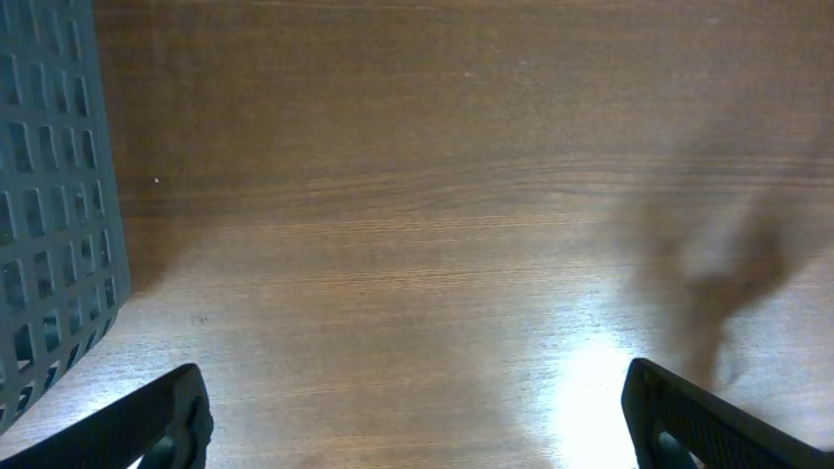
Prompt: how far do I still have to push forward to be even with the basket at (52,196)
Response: ~179 mm.

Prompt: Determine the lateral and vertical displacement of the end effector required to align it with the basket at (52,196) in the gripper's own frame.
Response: 233 mm to the left, 22 mm down.

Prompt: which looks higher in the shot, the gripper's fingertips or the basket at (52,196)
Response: The basket at (52,196).

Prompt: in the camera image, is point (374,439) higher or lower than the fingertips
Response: Lower.

